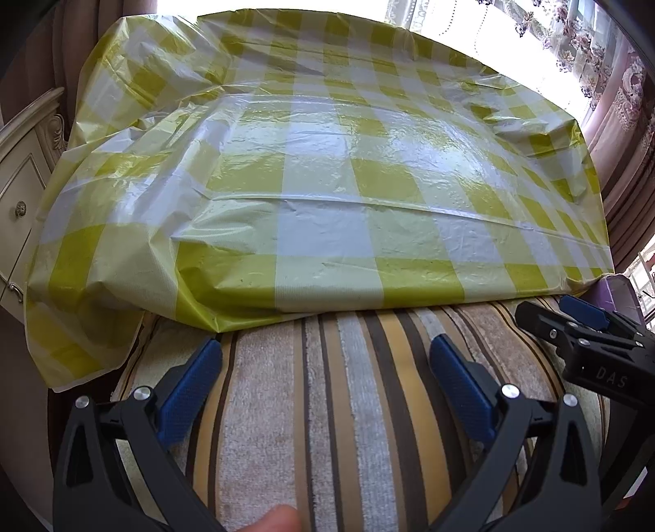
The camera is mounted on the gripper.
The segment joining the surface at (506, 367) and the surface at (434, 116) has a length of 0.416 m.
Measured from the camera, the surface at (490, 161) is 0.287 m away.
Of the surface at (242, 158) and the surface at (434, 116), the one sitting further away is the surface at (434, 116).
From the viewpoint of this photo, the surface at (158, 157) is 0.164 m away.
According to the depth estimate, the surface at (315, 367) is 0.107 m from the camera.
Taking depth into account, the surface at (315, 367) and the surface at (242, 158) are 0.171 m apart.
